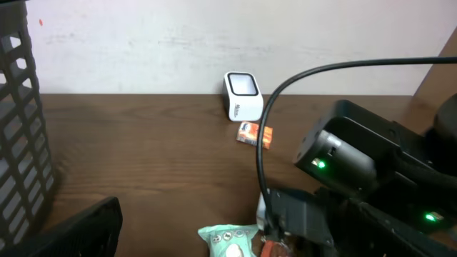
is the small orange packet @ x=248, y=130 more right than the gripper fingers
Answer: Yes.
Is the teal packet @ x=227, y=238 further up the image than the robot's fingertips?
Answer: No.
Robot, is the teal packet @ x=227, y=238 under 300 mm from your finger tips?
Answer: Yes.
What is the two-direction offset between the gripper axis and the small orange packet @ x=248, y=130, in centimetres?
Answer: Right by 4.0 cm, down by 16.2 cm.
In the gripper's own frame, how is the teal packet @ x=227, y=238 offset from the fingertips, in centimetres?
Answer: Left by 0.3 cm, down by 19.0 cm, forward by 13.8 cm.
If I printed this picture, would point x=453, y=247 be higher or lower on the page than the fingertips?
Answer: Lower.
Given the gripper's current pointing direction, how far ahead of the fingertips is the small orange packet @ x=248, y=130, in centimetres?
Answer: 39.6 cm.
